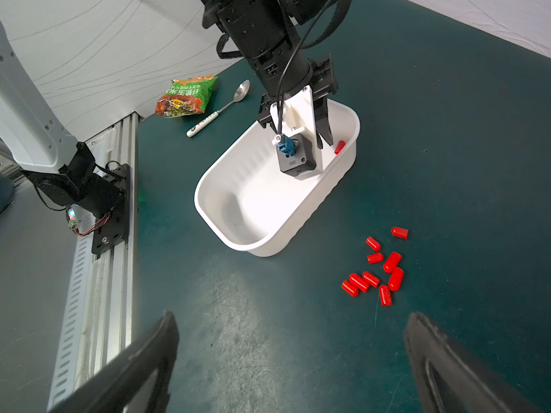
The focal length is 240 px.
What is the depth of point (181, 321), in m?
0.34
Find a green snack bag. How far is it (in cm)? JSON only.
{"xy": [186, 98], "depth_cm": 57.6}
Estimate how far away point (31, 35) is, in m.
0.53
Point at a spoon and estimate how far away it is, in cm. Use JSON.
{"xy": [242, 89], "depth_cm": 57.8}
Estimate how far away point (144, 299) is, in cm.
37.2
